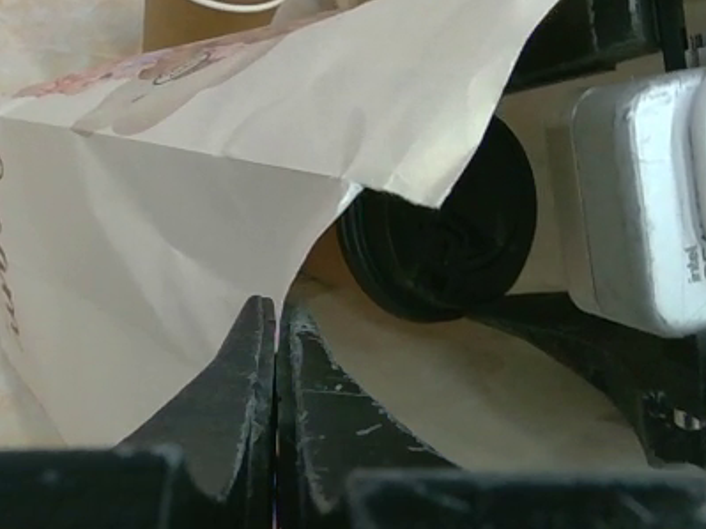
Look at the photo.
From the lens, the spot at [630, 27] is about 17.6 cm away.
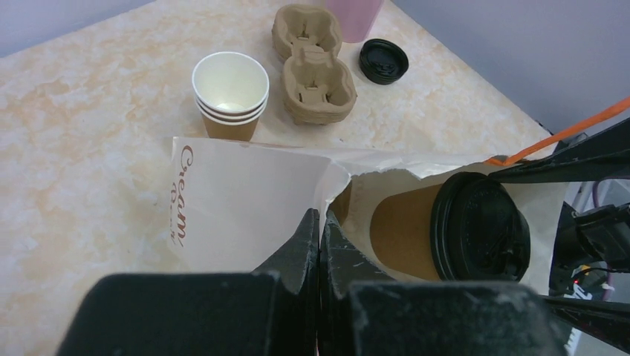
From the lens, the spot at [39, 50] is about 45.6 cm away.
